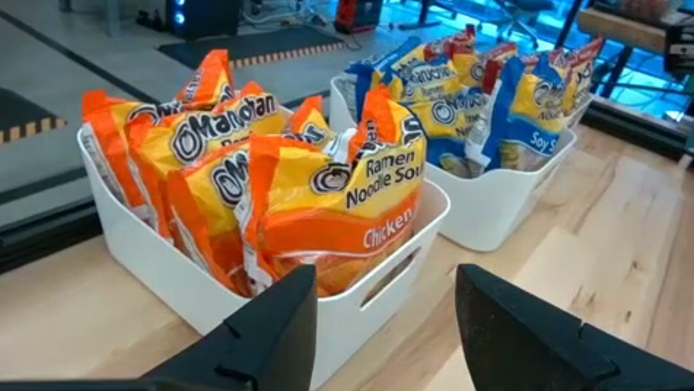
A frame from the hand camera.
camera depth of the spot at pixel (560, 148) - 15.7 in
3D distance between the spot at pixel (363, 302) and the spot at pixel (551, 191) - 13.4 in
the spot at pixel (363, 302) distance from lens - 9.6 in
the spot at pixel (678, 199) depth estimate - 21.4 in
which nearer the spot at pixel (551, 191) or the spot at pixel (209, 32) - the spot at pixel (551, 191)
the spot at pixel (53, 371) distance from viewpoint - 9.2 in
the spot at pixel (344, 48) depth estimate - 147.0 in
